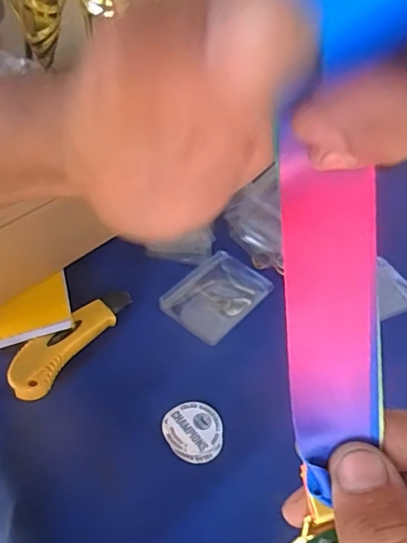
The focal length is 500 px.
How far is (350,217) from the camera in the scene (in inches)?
6.56

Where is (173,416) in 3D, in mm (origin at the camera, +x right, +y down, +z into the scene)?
(-24, 119, 399)

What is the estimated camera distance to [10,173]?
0.189m

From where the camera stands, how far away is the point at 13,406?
37.3 cm

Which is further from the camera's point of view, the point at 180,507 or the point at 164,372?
the point at 164,372

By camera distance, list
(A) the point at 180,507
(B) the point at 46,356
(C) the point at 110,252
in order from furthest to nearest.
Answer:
(C) the point at 110,252, (B) the point at 46,356, (A) the point at 180,507

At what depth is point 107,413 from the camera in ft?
1.258

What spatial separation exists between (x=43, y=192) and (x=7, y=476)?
0.244 meters

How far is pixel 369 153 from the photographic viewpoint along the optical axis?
0.459ft

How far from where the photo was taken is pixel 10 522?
32.3 cm

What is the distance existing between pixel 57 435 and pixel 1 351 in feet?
0.299

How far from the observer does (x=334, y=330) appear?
16.9 cm

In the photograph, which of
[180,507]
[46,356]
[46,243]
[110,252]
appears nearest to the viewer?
[180,507]

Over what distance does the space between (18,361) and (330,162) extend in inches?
12.21

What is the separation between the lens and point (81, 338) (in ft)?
1.373

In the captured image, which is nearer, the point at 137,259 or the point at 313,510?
the point at 313,510

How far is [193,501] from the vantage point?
0.347 meters

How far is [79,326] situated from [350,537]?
12.38 inches

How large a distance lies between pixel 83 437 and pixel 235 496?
0.405 ft

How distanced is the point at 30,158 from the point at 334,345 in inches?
4.75

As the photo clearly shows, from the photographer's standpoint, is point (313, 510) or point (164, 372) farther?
point (164, 372)

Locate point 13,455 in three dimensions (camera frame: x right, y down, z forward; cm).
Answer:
(-14.3, 13.9, 35.0)

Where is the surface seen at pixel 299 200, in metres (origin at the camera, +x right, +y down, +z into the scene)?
(0.029, -0.020, 0.166)
